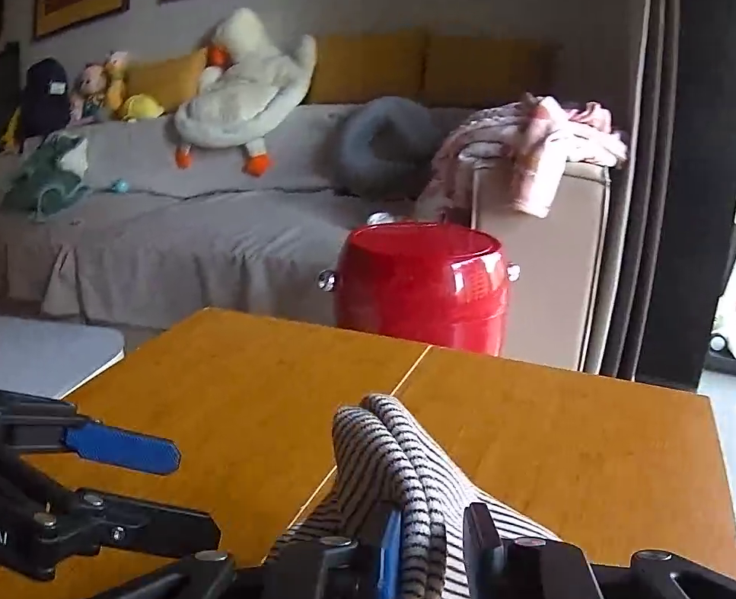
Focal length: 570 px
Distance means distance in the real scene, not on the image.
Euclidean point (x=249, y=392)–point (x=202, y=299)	87.4 cm.
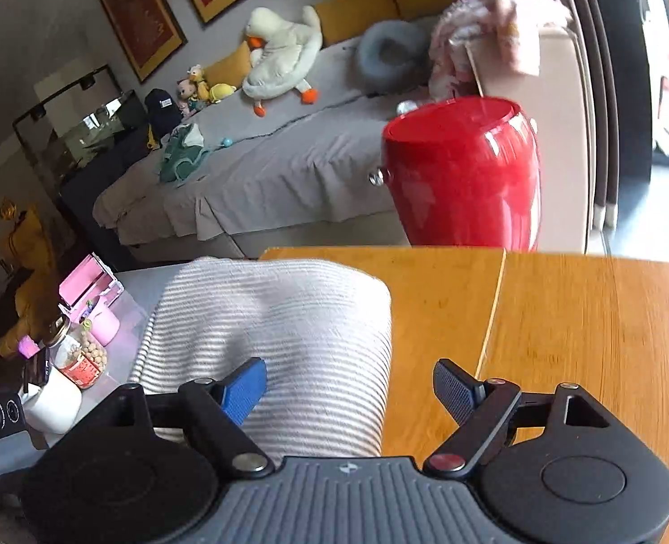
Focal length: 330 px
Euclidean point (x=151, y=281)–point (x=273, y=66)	114.5 cm.
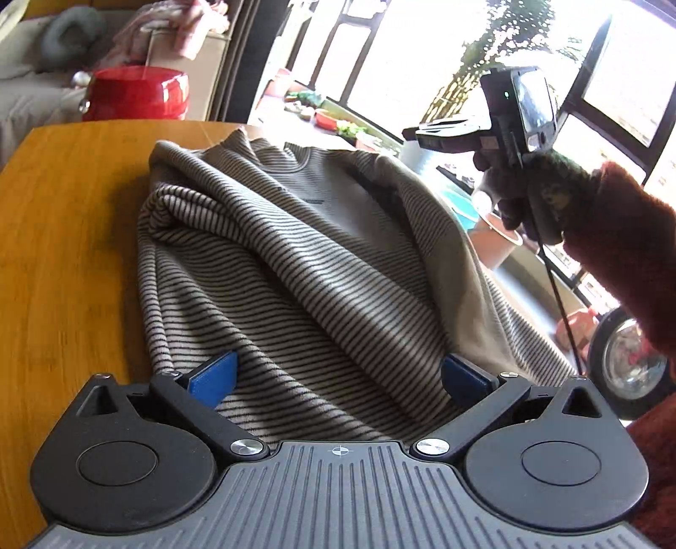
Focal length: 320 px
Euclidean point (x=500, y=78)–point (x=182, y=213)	26.5 cm.
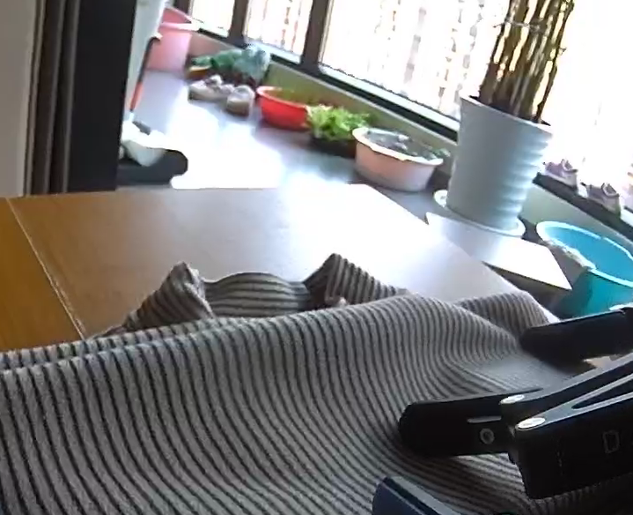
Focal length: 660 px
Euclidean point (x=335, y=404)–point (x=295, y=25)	333.7 cm.
